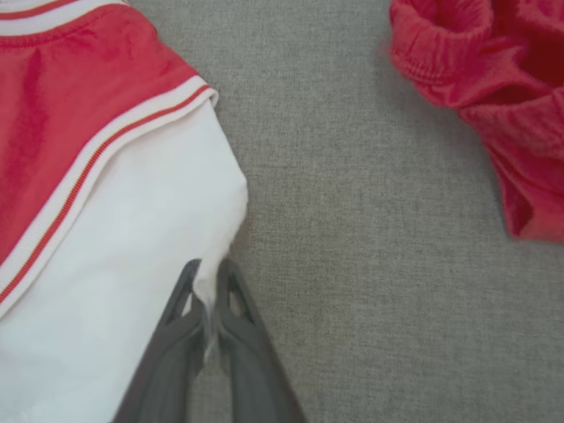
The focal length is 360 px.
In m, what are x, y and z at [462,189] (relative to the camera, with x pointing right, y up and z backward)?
(0.069, 0.008, -0.152)

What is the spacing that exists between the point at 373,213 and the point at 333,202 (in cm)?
1.6

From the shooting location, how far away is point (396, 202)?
150 mm

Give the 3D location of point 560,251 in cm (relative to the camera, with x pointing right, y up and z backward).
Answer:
(9.9, -1.5, -14.3)

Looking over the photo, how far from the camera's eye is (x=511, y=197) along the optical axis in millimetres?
146

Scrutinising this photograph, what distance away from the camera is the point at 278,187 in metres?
0.15

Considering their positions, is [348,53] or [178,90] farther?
[348,53]

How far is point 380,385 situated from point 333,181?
0.255 ft

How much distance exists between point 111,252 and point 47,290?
30 mm

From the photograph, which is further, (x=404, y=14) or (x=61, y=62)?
(x=61, y=62)

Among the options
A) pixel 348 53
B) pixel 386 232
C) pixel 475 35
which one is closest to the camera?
pixel 475 35

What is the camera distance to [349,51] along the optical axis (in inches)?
7.15

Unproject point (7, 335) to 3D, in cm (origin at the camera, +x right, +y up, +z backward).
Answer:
(-10.7, -4.9, -12.3)

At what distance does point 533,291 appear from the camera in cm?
13.8

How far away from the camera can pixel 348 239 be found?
144 mm

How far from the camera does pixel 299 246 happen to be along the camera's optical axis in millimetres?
143

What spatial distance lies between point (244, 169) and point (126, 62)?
0.08 meters

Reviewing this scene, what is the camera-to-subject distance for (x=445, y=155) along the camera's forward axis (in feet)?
0.52

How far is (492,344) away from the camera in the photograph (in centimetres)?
13.1

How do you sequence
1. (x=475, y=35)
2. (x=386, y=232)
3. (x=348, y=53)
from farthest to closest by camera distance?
(x=348, y=53) → (x=386, y=232) → (x=475, y=35)

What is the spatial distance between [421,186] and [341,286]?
0.168 feet

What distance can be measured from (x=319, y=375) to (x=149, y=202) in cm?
9.3

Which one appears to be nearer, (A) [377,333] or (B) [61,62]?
(A) [377,333]
